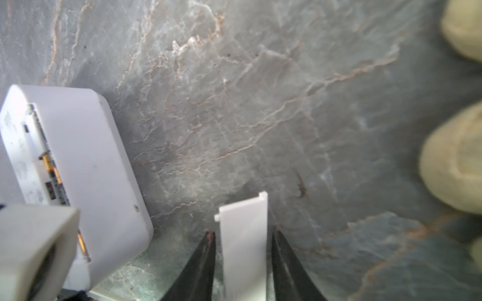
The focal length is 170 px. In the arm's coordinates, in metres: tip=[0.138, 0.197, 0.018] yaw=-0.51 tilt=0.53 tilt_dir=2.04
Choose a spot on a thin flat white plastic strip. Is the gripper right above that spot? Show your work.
Thin flat white plastic strip: pixel (243, 248)
Where the gripper would land: (243, 242)
Offset right in the picture ≈ 0.002 m
Offset up in the picture ≈ 0.001 m
Picture right, in the arm's axes = (cos(yaw), sin(yaw)) = (cos(-0.51), sin(-0.51)) = (0.873, -0.488)
Picture up, in the arm's axes = (-sin(yaw), cos(yaw)) = (0.488, 0.873)
Move = offset right × picture right + offset up × picture up = 0.002 × (0.873, -0.488) + 0.001 × (0.488, 0.873) = (0.002, 0.000) m
Target = tip + move = (0.138, 0.197) + (0.002, 0.000) = (0.140, 0.197) m
Length of the move = √(0.002² + 0.000²) = 0.002 m
Lined up (within 0.02 m)? 0.002 < 0.02, so yes
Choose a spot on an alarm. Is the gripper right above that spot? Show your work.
Alarm: pixel (78, 162)
Where the gripper would land: (243, 242)
Offset right in the picture ≈ -0.111 m
Offset up in the picture ≈ 0.036 m
Picture right, in the arm's axes = (cos(yaw), sin(yaw)) = (cos(-0.51), sin(-0.51)) = (0.873, -0.488)
Picture up, in the arm's axes = (-sin(yaw), cos(yaw)) = (0.488, 0.873)
Move = offset right × picture right + offset up × picture up = -0.111 × (0.873, -0.488) + 0.036 × (0.488, 0.873) = (-0.079, 0.086) m
Target = tip + move = (0.138, 0.197) + (-0.079, 0.086) = (0.059, 0.283) m
Length of the move = √((-0.079)² + 0.086²) = 0.117 m
Lined up (within 0.02 m)? 0.117 ≥ 0.02, so no
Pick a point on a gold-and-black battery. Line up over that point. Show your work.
Gold-and-black battery: pixel (51, 170)
Where the gripper would land: (243, 242)
Offset right in the picture ≈ -0.114 m
Offset up in the picture ≈ 0.034 m
Picture right, in the arm's axes = (cos(yaw), sin(yaw)) = (cos(-0.51), sin(-0.51)) = (0.873, -0.488)
Picture up, in the arm's axes = (-sin(yaw), cos(yaw)) = (0.488, 0.873)
Move = offset right × picture right + offset up × picture up = -0.114 × (0.873, -0.488) + 0.034 × (0.488, 0.873) = (-0.083, 0.085) m
Target = tip + move = (0.138, 0.197) + (-0.083, 0.085) = (0.055, 0.282) m
Length of the move = √((-0.083)² + 0.085²) = 0.119 m
Lined up to begin with (within 0.02 m)? 0.119 ≥ 0.02, so no
